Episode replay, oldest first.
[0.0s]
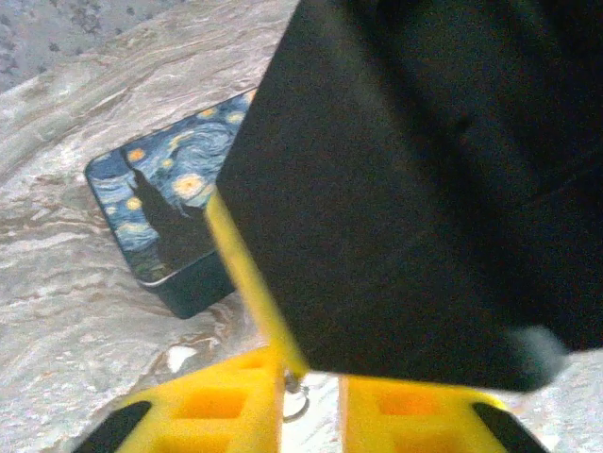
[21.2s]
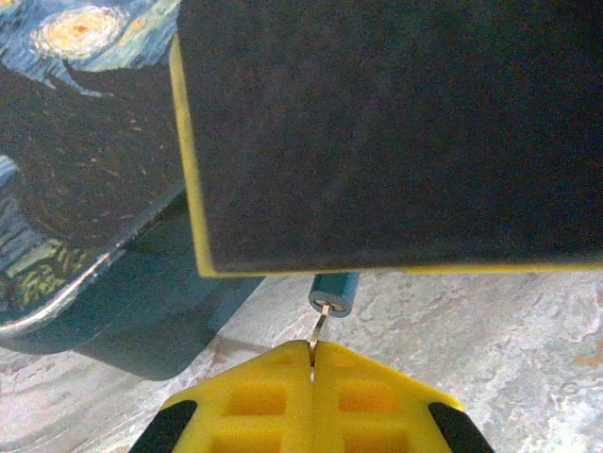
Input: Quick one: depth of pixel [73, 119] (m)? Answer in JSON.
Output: {"estimate_m": 0.085}
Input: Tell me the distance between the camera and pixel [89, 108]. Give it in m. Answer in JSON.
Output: {"estimate_m": 0.087}
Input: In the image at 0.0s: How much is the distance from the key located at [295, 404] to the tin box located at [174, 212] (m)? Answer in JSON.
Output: {"estimate_m": 0.160}
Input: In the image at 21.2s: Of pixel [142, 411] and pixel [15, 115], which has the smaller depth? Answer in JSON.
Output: {"estimate": "pixel [15, 115]"}
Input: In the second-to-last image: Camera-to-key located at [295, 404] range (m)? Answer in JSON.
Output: {"estimate_m": 0.262}
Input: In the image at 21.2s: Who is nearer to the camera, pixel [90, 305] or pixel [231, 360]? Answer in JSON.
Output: {"estimate": "pixel [90, 305]"}
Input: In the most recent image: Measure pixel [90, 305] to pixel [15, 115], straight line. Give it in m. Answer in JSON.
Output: {"estimate_m": 0.052}
